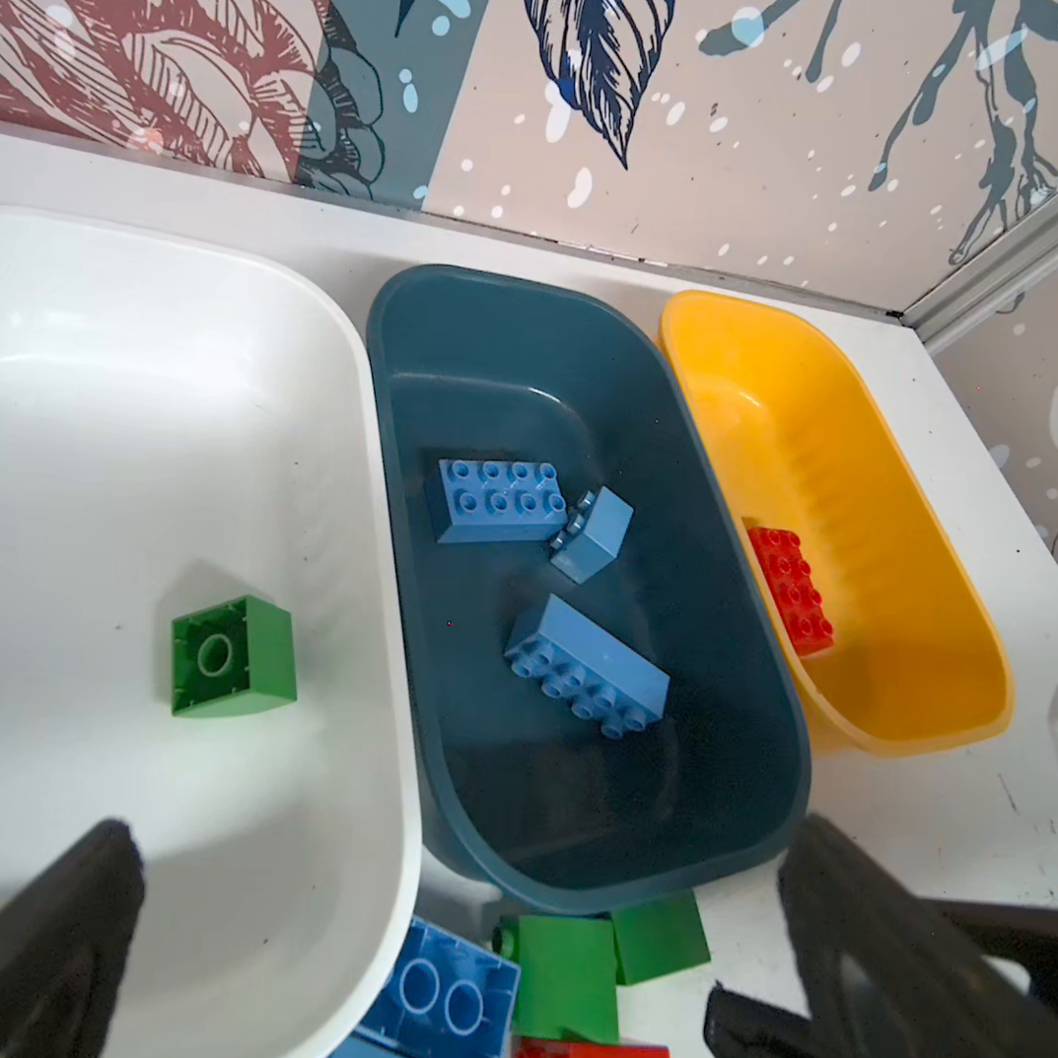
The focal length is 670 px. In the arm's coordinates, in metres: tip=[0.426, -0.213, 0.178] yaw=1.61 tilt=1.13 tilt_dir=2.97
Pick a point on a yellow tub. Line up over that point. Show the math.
Yellow tub: pixel (910, 684)
Where the gripper would land: (250, 920)
Gap right in the picture ≈ 0.342 m
Gap up in the picture ≈ 0.107 m
Picture right, in the arm's axes = (cos(yaw), sin(yaw)) = (cos(1.61), sin(1.61)) = (-0.039, 0.999)
Picture up, in the arm's axes = (-sin(yaw), cos(yaw)) = (-0.999, -0.039)
Move = gap right × picture right + gap up × picture up = 0.342 × (-0.039, 0.999) + 0.107 × (-0.999, -0.039) = (-0.120, 0.337) m
New position = tip + move = (0.426, -0.213) + (-0.120, 0.337) = (0.306, 0.124) m
Distance to move = √((-0.120)² + 0.337²) = 0.358 m
Lined up before the move (within 0.02 m)? 0.358 ≥ 0.02, so no
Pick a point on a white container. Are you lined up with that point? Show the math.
White container: pixel (76, 450)
Where the gripper would land: (250, 920)
Gap right in the picture ≈ -0.091 m
Gap up in the picture ≈ 0.145 m
Picture right, in the arm's axes = (cos(yaw), sin(yaw)) = (cos(1.61), sin(1.61)) = (-0.039, 0.999)
Picture up, in the arm's axes = (-sin(yaw), cos(yaw)) = (-0.999, -0.039)
Move = gap right × picture right + gap up × picture up = -0.091 × (-0.039, 0.999) + 0.145 × (-0.999, -0.039) = (-0.141, -0.097) m
New position = tip + move = (0.426, -0.213) + (-0.141, -0.097) = (0.285, -0.310) m
Distance to move = √((-0.141)² + (-0.097)²) = 0.171 m
Lined up (within 0.02 m)? 0.171 ≥ 0.02, so no
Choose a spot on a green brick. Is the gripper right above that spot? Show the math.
Green brick: pixel (234, 651)
Where the gripper would land: (250, 920)
Gap right in the picture ≈ -0.021 m
Gap up in the picture ≈ 0.071 m
Picture right, in the arm's axes = (cos(yaw), sin(yaw)) = (cos(1.61), sin(1.61)) = (-0.039, 0.999)
Picture up, in the arm's axes = (-sin(yaw), cos(yaw)) = (-0.999, -0.039)
Move = gap right × picture right + gap up × picture up = -0.021 × (-0.039, 0.999) + 0.071 × (-0.999, -0.039) = (-0.070, -0.024) m
New position = tip + move = (0.426, -0.213) + (-0.070, -0.024) = (0.356, -0.237) m
Distance to move = √((-0.070)² + (-0.024)²) = 0.074 m
Lined up (within 0.02 m)? 0.074 ≥ 0.02, so no
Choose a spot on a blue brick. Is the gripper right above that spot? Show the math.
Blue brick: pixel (589, 671)
Where the gripper would land: (250, 920)
Gap right in the picture ≈ 0.119 m
Gap up in the picture ≈ 0.080 m
Picture right, in the arm's axes = (cos(yaw), sin(yaw)) = (cos(1.61), sin(1.61)) = (-0.039, 0.999)
Picture up, in the arm's axes = (-sin(yaw), cos(yaw)) = (-0.999, -0.039)
Move = gap right × picture right + gap up × picture up = 0.119 × (-0.039, 0.999) + 0.080 × (-0.999, -0.039) = (-0.085, 0.116) m
New position = tip + move = (0.426, -0.213) + (-0.085, 0.116) = (0.341, -0.097) m
Distance to move = √((-0.085)² + 0.116²) = 0.144 m
Lined up (within 0.02 m)? 0.144 ≥ 0.02, so no
